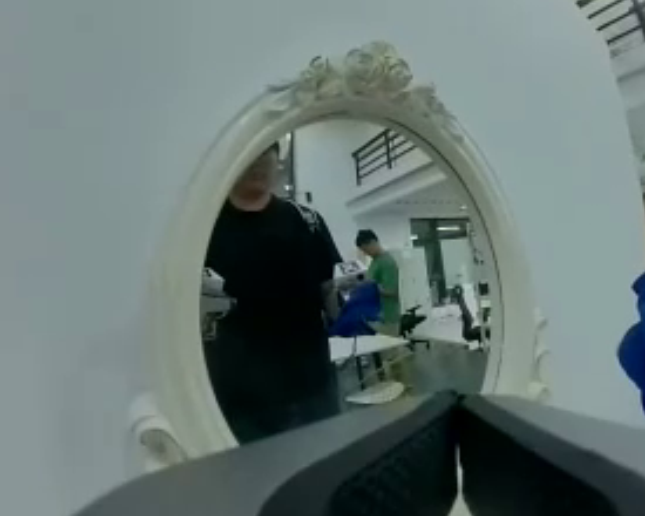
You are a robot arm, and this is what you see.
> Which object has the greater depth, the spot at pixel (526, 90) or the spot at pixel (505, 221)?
the spot at pixel (526, 90)
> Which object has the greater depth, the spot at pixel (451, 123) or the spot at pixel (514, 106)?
the spot at pixel (514, 106)
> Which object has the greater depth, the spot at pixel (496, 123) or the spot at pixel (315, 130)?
the spot at pixel (496, 123)
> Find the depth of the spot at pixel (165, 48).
about 0.410 metres
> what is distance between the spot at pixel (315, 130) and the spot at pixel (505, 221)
about 0.342 metres
